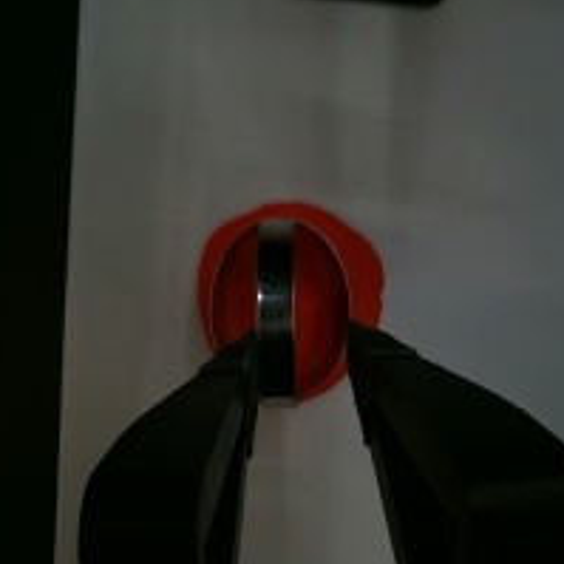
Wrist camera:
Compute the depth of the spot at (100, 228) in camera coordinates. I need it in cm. Estimated at 24 cm.
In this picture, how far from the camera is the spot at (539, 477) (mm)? Around 71 mm.
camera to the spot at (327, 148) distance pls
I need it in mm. Roughly 237 mm from the viewpoint.
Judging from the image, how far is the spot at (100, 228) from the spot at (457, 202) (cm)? Estimated: 19 cm.
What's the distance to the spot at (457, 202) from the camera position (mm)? 236 mm.
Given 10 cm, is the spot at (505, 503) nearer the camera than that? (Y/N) Y
